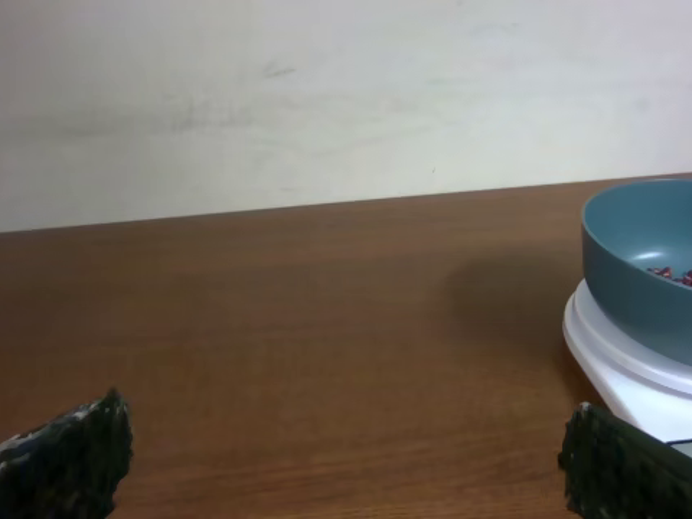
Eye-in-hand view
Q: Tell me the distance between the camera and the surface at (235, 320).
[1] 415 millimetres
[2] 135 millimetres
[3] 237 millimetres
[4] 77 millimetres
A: 1
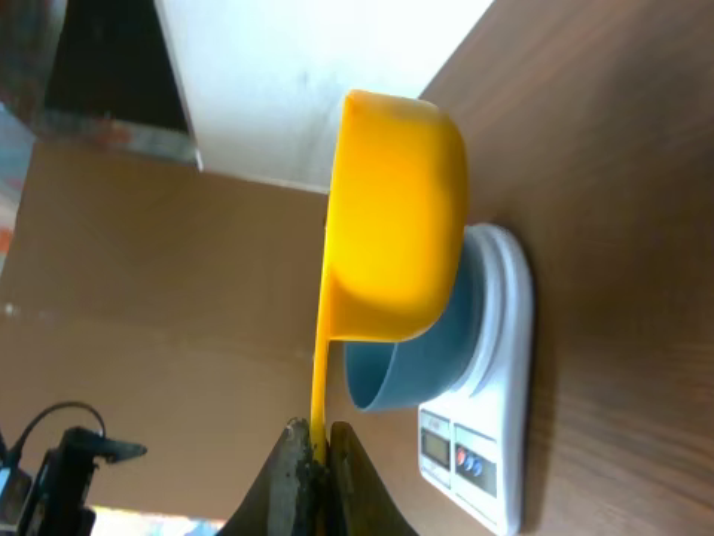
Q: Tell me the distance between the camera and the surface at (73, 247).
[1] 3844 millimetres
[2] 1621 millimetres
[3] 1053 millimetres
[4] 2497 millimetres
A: 3
